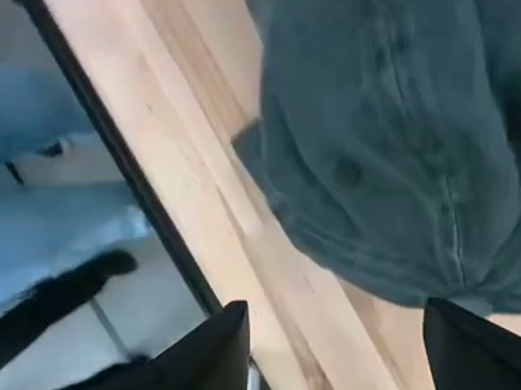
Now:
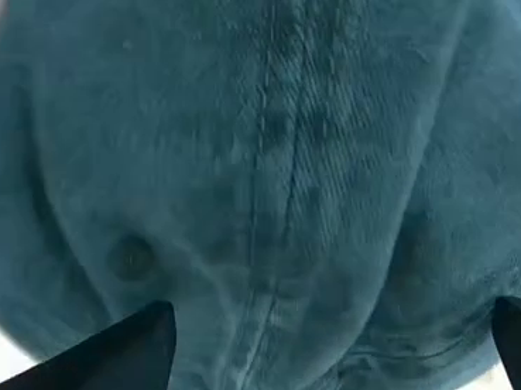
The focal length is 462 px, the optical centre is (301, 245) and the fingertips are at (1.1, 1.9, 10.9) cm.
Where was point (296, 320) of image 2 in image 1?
[466, 189]
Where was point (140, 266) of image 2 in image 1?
[354, 177]
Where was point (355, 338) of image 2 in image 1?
[513, 188]
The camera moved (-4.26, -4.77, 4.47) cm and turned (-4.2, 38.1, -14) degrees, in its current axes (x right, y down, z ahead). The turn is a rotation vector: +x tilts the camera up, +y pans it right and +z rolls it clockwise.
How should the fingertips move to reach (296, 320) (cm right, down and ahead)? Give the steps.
In image 1: (466, 189)
Lens distortion: small
Without the rotation = (466, 189) rotated by (4.2, -38.1, 14) degrees = (163, 158)
Parallax in y = 158 − 320 = -162 px
Pixels from centre = 158 − 245 = -87 px
Depth = (focal length × move down − pixels from centre × move ahead) / parallax = (462 × (-4.77) − (-87) × 4.47) / (-162) = (-2203.74 − (-388.89)) / (-162) = -1814.85 / (-162) = 11.2 cm
Right of the camera = (x − centre x) × depth / focal length = (296 − 301) × 11.2 / 462 = -0.1 cm
Down from the camera = (y − centre y) × depth / focal length = (320 − 245) × 11.2 / 462 = 1.8 cm
From the fingertips = (right, down, depth) − fingertips = (-0.1, 1.8, 11.2) − (1.1, 1.9, 10.9) = (-1.2, -0.1, 0.3) cm
Between the fingers? yes
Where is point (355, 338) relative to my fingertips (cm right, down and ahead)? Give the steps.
In image 1: (513, 188)
Lens distortion: small
Without the rotation = (513, 188) rotated by (4.2, -38.1, 14) degrees = (205, 171)
Parallax in y = 171 − 338 = -167 px
Pixels from centre = 171 − 245 = -74 px
Depth = (focal length × move down − pixels from centre × move ahead) / parallax = (462 × (-4.77) − (-74) × 4.47) / (-167) = (-2203.74 − (-330.78)) / (-167) = -1872.96 / (-167) = 11.2 cm
Right of the camera = (x − centre x) × depth / focal length = (355 − 301) × 11.2 / 462 = 1.3 cm
Down from the camera = (y − centre y) × depth / focal length = (338 − 245) × 11.2 / 462 = 2.3 cm
From the fingertips = (right, down, depth) − fingertips = (1.3, 2.3, 11.2) − (1.1, 1.9, 10.9) = (0.2, 0.4, 0.3) cm
Between the fingers? yes
